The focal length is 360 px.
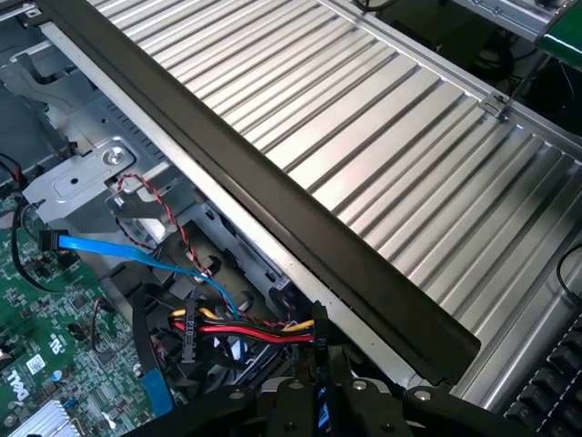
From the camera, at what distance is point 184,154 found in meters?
0.223

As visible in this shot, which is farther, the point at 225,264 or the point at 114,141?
the point at 114,141

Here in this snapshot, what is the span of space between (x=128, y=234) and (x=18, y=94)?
0.147 meters

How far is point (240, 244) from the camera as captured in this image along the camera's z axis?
268 mm

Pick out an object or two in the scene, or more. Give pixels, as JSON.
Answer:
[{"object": "blue cable", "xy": [119, 250]}]

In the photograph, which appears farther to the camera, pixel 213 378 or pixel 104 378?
pixel 104 378

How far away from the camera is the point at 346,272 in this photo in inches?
7.37

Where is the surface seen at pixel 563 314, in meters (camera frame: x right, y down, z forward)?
(0.270, 0.091, 0.350)

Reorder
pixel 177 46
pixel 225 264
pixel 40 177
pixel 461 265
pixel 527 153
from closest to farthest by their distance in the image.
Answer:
pixel 225 264 < pixel 40 177 < pixel 461 265 < pixel 527 153 < pixel 177 46

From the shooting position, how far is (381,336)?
0.174 metres

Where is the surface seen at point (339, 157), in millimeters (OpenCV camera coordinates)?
(60, -79, 439)

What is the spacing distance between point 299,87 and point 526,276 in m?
0.359

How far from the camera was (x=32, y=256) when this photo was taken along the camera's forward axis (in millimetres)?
348

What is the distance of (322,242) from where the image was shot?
0.195 metres

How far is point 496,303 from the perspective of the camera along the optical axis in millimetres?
356

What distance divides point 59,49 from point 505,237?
453 mm

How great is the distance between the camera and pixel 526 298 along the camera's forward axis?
35.9 centimetres

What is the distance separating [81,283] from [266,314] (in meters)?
0.204
